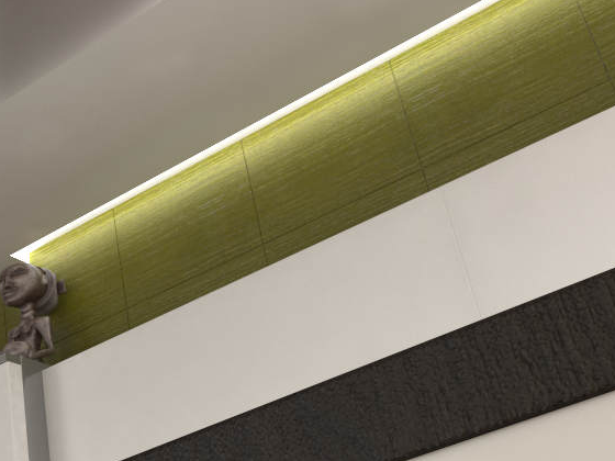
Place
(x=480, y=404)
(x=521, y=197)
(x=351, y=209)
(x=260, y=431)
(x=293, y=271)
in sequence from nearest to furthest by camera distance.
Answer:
(x=480, y=404), (x=260, y=431), (x=521, y=197), (x=293, y=271), (x=351, y=209)

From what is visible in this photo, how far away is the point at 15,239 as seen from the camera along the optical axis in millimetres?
3206

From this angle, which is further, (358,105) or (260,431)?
(358,105)

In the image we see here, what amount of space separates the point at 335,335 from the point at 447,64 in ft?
3.04

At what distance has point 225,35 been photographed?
2.57m

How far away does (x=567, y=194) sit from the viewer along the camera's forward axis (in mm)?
2095

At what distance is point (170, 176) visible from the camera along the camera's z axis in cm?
315

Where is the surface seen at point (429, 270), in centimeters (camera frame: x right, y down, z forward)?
(27, 9, 219)

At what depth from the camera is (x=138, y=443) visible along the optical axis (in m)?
2.43

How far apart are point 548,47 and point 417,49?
0.38m

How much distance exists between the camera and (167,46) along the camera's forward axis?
2557mm

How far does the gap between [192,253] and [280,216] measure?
0.32m

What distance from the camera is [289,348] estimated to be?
90.7 inches

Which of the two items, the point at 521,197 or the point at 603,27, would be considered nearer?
the point at 521,197

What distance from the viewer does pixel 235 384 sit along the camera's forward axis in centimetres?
235

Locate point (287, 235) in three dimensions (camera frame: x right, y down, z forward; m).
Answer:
(-0.06, 0.02, 2.84)

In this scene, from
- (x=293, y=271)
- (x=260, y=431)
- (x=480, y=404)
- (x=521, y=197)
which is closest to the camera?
(x=480, y=404)

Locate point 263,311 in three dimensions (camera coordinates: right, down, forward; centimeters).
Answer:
(-11, 20, 238)

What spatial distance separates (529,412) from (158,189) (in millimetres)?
2781

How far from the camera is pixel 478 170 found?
2220 mm

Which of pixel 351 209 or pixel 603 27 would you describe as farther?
pixel 351 209

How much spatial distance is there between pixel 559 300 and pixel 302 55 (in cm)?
230

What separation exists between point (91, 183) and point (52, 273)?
0.37m
